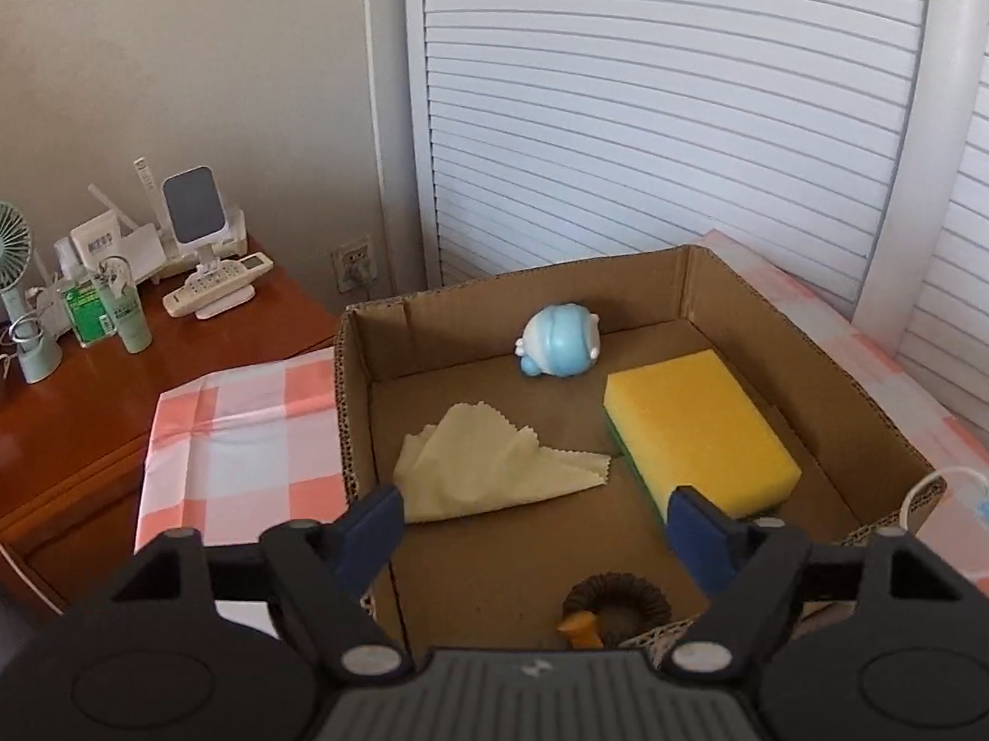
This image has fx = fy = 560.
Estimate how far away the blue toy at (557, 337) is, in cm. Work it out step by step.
True size ≈ 4.4 cm
Endpoints: (557, 305), (557, 377)
Size in pixels = 377 − 305 = 72 px
Distance = focal length × true size ÷ size in pixels = 560 × 4.4 ÷ 72 = 34.2 cm
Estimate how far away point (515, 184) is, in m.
0.768
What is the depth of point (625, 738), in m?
0.045
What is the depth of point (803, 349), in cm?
29.1
